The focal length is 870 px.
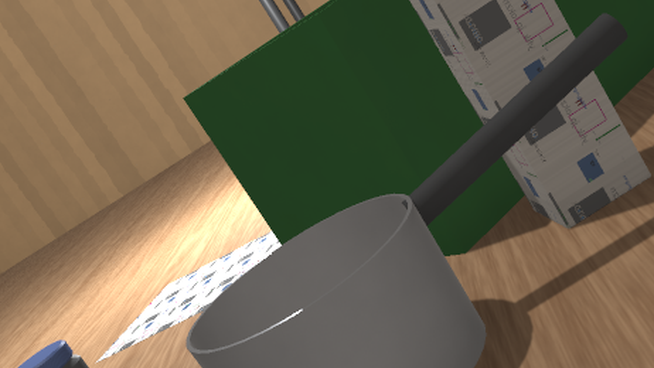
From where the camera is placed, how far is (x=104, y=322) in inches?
51.64

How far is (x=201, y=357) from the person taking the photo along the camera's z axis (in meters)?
0.51

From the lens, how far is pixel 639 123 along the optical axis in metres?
0.73

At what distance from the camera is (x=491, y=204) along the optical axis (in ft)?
2.34

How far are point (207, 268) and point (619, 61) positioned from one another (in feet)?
2.10

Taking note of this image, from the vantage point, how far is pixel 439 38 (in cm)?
63.7

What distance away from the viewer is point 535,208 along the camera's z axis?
2.225 feet

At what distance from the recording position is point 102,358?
109.5 cm

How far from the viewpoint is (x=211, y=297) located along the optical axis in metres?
1.05

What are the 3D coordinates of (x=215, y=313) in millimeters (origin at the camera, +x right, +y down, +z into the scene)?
(-77, 90, 599)

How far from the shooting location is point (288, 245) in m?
0.63

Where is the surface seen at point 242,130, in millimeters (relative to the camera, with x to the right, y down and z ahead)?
(-80, -50, 824)

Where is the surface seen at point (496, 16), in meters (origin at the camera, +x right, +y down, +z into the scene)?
(0.113, -0.112, 0.590)
